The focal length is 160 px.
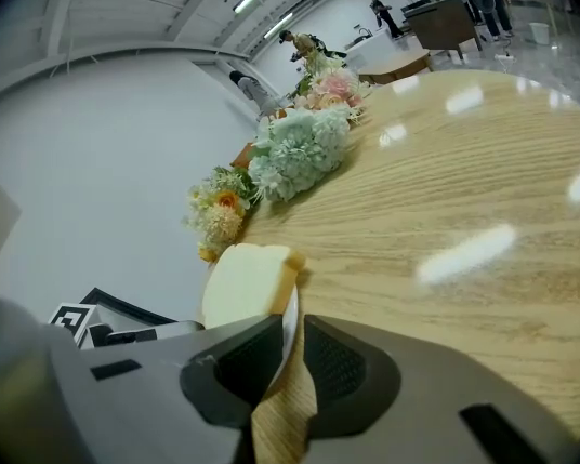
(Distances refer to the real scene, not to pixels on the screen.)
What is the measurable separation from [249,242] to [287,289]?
0.492 feet

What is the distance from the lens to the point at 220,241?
0.894 feet

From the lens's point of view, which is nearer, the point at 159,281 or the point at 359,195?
the point at 359,195

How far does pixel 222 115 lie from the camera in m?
1.736

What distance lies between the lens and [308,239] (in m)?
0.159

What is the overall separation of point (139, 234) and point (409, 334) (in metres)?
1.073

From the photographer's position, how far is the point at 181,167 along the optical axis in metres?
1.055

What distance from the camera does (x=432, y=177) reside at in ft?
0.315

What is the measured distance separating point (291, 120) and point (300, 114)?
1.3 cm

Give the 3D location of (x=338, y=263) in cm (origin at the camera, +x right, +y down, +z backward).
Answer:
(3.7, 2.4, -12.0)

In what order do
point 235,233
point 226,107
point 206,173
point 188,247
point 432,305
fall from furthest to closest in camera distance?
point 226,107, point 206,173, point 188,247, point 235,233, point 432,305

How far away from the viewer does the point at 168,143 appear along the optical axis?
3.373ft

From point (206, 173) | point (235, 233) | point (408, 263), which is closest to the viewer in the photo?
point (408, 263)

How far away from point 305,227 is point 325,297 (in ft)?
0.266

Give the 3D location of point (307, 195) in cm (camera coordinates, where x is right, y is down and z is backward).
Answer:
(2.3, -4.7, -20.6)

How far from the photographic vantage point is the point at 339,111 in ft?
0.517

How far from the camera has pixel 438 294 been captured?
63 mm

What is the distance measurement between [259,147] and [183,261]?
0.896m

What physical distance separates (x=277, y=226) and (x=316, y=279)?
10.7cm

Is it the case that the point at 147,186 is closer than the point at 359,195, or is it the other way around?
the point at 359,195

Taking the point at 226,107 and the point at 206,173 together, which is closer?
the point at 206,173

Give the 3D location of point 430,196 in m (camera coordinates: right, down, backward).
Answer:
(0.097, -0.025, -0.092)

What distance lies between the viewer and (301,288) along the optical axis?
0.431 feet
